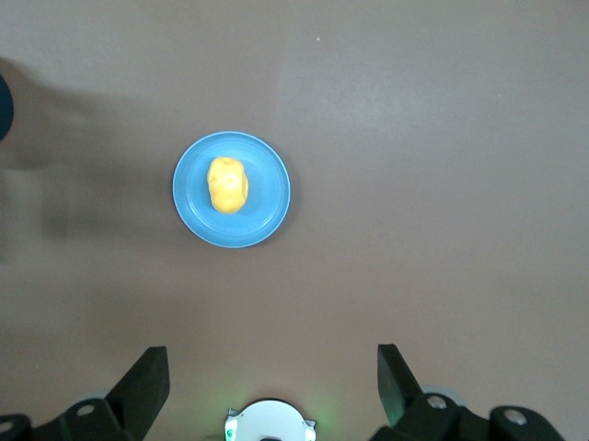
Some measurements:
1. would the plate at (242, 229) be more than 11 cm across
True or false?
True.
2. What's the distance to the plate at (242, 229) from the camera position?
The depth is 62.4 cm.
